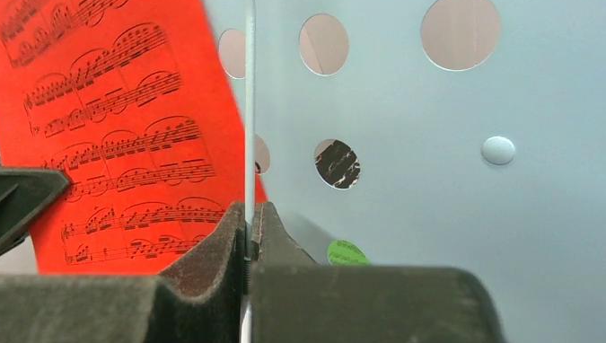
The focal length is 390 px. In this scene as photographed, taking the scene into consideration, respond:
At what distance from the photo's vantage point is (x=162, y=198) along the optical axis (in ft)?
0.715

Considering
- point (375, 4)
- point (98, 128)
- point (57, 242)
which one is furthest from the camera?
point (57, 242)

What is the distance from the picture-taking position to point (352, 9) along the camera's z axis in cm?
12.1

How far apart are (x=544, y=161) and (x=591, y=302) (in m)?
0.045

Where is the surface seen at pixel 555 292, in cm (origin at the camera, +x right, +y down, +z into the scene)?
(7.5, 3.6, 12.2)

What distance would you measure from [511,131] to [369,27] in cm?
5.0

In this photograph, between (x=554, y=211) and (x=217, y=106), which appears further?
(x=217, y=106)

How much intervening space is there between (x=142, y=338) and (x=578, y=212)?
0.375ft

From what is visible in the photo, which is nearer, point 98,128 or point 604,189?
point 604,189

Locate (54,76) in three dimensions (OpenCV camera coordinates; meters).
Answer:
(-0.152, -0.058, 0.224)

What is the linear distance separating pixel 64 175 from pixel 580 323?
0.912 feet

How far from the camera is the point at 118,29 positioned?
18.8 centimetres

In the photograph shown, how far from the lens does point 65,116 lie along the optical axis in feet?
0.758

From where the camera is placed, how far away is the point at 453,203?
12.7 cm

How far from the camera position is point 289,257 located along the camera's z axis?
0.297 feet

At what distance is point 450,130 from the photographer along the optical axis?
0.390ft

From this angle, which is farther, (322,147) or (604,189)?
(322,147)

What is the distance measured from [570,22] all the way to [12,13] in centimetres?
28.0

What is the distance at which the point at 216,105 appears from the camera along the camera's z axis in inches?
6.93

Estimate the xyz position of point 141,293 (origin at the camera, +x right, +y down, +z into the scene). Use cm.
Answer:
(-1.5, 1.1, 3.5)

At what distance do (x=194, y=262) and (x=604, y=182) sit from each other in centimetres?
10.1

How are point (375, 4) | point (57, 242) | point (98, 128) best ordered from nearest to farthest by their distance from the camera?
point (375, 4), point (98, 128), point (57, 242)

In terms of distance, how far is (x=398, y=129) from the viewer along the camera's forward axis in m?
0.129
